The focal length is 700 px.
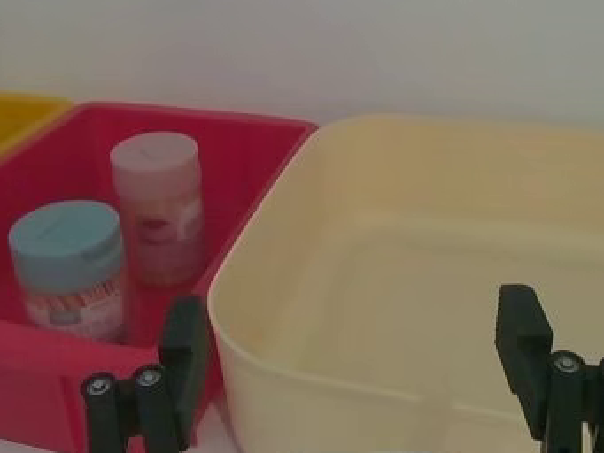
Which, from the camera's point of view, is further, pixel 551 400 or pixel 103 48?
pixel 103 48

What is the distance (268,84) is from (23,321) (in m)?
0.25

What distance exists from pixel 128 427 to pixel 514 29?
1.346 feet

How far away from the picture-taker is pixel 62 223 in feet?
1.08

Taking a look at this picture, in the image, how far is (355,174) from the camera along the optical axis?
465mm

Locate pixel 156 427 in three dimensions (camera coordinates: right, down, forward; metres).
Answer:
(-0.028, 0.039, 0.141)

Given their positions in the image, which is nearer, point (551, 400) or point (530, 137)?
point (551, 400)

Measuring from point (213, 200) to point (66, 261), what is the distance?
0.19 m

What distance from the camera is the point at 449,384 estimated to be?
0.36 m

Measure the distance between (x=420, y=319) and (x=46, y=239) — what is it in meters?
0.20

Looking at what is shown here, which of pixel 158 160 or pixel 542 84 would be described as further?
pixel 542 84

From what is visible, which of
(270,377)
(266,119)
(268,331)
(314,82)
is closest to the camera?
(270,377)

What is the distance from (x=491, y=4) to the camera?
1.525ft

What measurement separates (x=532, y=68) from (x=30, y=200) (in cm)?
34.9

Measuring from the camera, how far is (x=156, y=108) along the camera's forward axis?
1.612 feet

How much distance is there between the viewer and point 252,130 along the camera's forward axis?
0.47m

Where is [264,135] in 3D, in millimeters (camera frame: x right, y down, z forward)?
(-25, -62, 467)

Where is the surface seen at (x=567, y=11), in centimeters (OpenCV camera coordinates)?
(18.0, -14.5, 45.5)

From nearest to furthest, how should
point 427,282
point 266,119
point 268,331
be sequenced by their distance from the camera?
1. point 268,331
2. point 427,282
3. point 266,119

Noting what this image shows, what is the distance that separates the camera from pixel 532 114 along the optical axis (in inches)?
19.54

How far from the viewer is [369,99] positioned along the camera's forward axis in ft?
1.71

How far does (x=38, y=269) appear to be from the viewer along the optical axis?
0.31 m

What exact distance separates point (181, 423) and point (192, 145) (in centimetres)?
27.5
